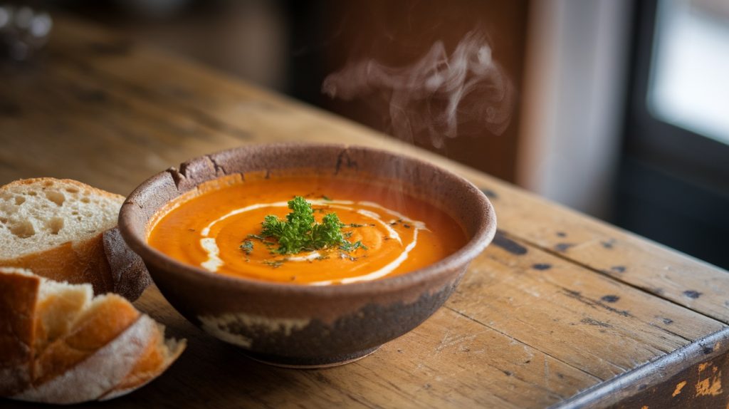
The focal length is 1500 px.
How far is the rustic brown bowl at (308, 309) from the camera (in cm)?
64.2
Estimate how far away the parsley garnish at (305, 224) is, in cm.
69.2
